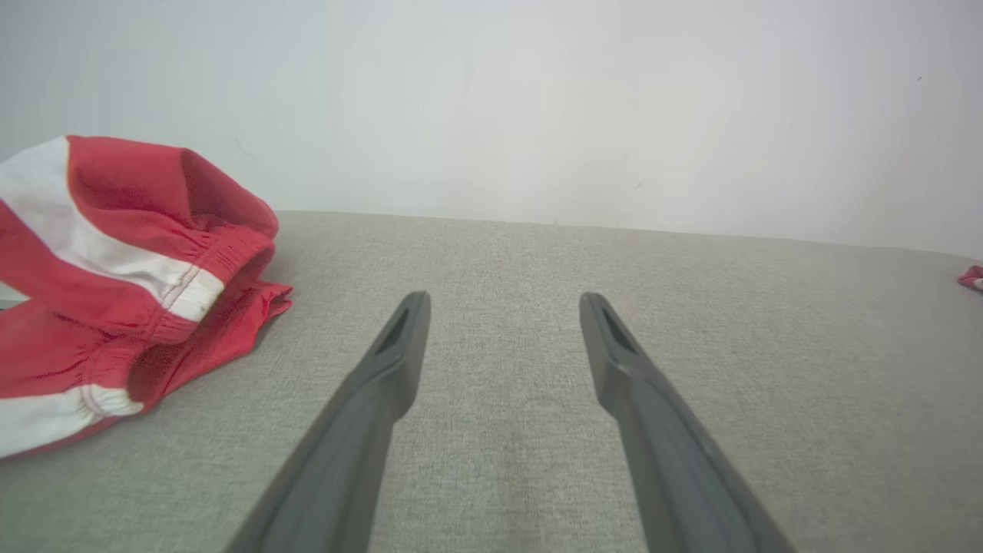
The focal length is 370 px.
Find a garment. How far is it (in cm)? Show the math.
Position in the image: (138, 235)
Edges: (145, 144), (145, 410)
Size in the image = 410 - 144 = 266 px
Real size ≈ 12.9 cm
Depth = focal length · real size / size in the image = 370 · 12.9 / 266 = 17.9 cm
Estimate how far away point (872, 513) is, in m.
0.158
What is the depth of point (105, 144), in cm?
16.3
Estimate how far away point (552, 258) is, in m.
0.324
